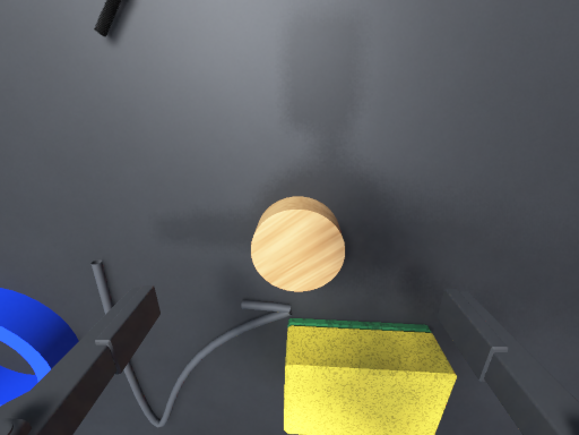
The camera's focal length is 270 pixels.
Q: The cylinder at (297, 245) — depth (centimetres)? A rough figure will do. Write numbers in words.
A: fourteen centimetres
Q: I'm wondering how far the sponge at (364, 378) is from the cylinder at (297, 245). Answer in centimetres. A rough figure will do. Write numbers in words.
A: eight centimetres
Q: Distance to pixel (417, 241) exceeds distance to pixel (210, 18) by how much (centimetres)? A rough figure will do. Write numbers in words.
A: four centimetres
Q: How far into the scene is the sponge at (364, 378), counting from the camera (centimetres)? A rough figure will do. Write numbers in words.
A: fifteen centimetres
